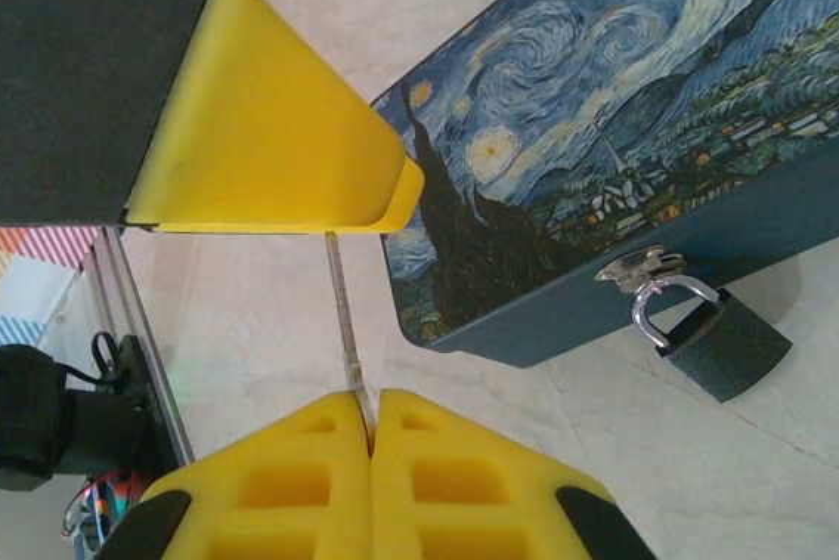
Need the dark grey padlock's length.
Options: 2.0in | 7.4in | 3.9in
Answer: 2.0in
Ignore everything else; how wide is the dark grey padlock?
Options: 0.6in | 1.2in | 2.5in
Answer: 1.2in
